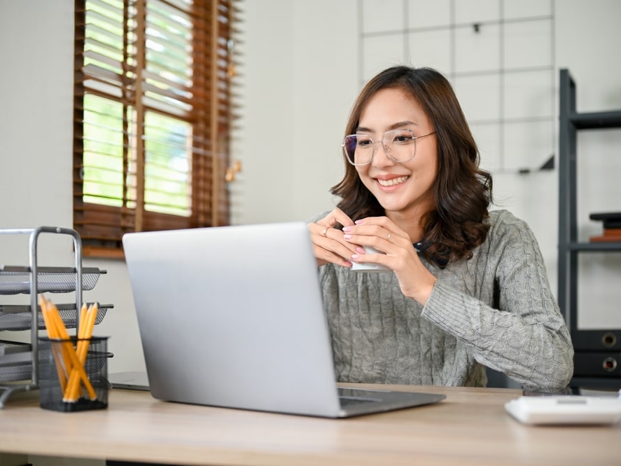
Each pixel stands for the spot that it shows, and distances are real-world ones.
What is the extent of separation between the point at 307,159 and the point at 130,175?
3.72 feet

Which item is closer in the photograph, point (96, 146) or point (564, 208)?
point (96, 146)

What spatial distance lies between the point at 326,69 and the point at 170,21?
35.9 inches

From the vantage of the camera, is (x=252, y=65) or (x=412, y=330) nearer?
(x=412, y=330)

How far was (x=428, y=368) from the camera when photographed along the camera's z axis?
1525 millimetres

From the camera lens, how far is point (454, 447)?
706mm

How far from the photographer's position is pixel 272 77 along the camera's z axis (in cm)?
289

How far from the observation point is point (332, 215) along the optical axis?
4.40 feet

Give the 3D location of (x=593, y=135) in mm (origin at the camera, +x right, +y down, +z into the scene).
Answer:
(1044, -359, 2684)

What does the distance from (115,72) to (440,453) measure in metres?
1.54

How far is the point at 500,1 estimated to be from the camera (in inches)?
110

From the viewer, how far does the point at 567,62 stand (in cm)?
272

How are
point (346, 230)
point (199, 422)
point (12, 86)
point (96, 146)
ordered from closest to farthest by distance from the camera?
point (199, 422), point (346, 230), point (12, 86), point (96, 146)

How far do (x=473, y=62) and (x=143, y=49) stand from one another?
136cm

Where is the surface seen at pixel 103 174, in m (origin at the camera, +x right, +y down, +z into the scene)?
(-0.54, -0.15, 1.88)

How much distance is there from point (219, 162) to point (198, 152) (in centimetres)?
14

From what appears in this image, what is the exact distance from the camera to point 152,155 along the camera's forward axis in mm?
2177

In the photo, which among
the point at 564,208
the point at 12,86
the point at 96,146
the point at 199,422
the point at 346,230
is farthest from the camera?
the point at 564,208

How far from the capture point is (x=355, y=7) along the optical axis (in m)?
3.00

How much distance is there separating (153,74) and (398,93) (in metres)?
0.90

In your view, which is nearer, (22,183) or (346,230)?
(346,230)

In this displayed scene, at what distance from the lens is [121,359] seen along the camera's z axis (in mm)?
1771

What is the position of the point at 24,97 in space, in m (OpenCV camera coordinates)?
(-0.60, -0.28, 1.50)
